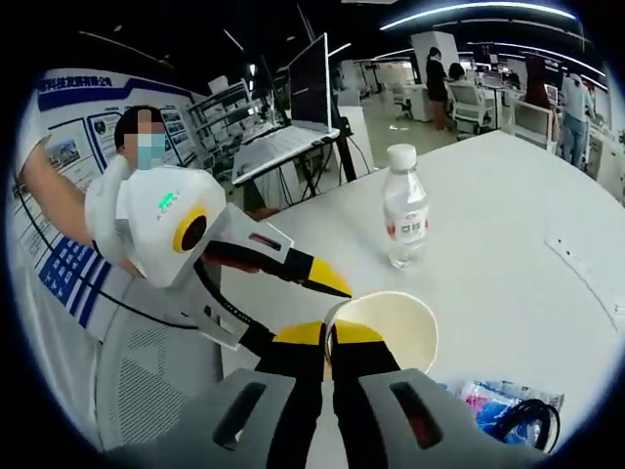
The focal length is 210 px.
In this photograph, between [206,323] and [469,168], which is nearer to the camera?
[206,323]

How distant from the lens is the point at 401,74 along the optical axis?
11.216 ft

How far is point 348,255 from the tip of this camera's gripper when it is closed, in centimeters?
21.2

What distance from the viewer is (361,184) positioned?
1.670 ft

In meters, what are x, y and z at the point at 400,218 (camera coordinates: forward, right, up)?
(0.219, 0.088, 0.011)

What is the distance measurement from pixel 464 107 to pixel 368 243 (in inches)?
108.63

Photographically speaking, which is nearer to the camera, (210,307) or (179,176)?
(179,176)

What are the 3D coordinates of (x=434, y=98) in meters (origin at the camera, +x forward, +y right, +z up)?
(2.447, 1.782, 2.075)

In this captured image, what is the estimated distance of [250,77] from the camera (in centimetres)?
348.1

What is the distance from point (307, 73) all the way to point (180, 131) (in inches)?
162.69

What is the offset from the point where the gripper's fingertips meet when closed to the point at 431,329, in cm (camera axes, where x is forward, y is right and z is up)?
(-1.9, 5.9, -1.0)

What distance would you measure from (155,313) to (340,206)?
41.4 centimetres

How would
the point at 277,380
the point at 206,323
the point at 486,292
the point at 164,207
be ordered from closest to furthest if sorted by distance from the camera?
the point at 277,380 < the point at 164,207 < the point at 206,323 < the point at 486,292

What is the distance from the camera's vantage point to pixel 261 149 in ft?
1.771

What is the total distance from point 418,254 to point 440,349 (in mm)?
131

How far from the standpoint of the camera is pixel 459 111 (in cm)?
192.5

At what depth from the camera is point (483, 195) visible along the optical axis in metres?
0.344

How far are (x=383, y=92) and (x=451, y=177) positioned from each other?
15.143 ft

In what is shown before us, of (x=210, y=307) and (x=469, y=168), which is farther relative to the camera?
(x=469, y=168)

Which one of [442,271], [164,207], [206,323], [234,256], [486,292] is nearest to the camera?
[164,207]

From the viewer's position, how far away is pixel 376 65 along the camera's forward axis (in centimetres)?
350.7

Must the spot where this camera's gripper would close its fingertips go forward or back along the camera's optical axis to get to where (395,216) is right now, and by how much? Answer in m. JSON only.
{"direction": "forward", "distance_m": 0.095}

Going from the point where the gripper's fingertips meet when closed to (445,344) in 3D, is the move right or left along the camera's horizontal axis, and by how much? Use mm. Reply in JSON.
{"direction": "right", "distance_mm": 132}

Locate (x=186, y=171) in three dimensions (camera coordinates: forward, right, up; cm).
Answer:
(8.5, -6.9, 2.9)

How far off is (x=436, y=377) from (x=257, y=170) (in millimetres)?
458

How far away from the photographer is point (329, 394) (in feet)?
0.575

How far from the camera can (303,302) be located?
28.8 cm
